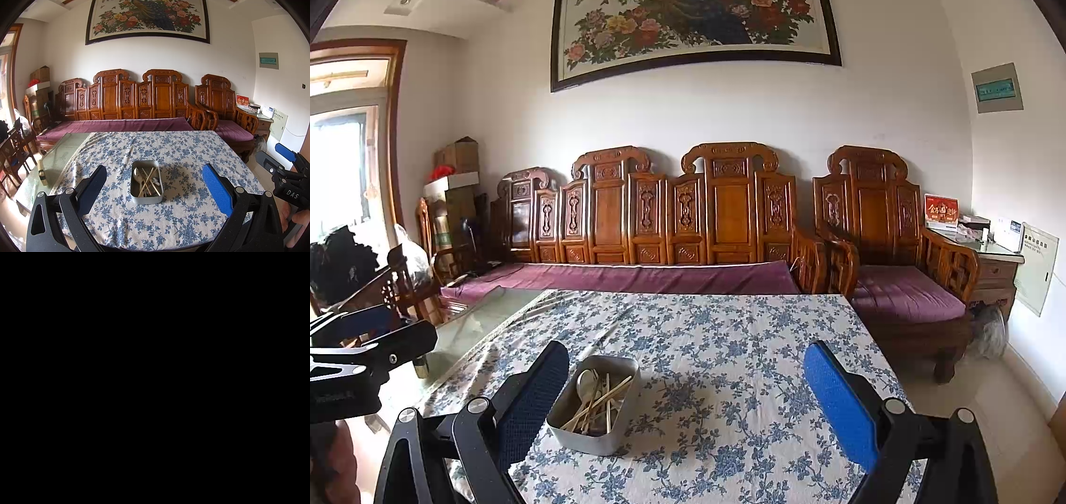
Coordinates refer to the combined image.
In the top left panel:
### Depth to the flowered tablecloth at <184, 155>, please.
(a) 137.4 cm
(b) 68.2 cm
b

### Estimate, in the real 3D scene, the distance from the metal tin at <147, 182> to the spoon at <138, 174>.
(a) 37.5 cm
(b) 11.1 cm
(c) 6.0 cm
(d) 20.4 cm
c

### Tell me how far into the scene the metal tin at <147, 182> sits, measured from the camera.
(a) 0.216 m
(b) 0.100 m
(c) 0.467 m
c

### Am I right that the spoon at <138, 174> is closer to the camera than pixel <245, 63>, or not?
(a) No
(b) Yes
b

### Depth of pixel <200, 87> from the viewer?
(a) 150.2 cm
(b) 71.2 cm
a

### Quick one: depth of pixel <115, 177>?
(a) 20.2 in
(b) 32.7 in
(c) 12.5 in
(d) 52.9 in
a

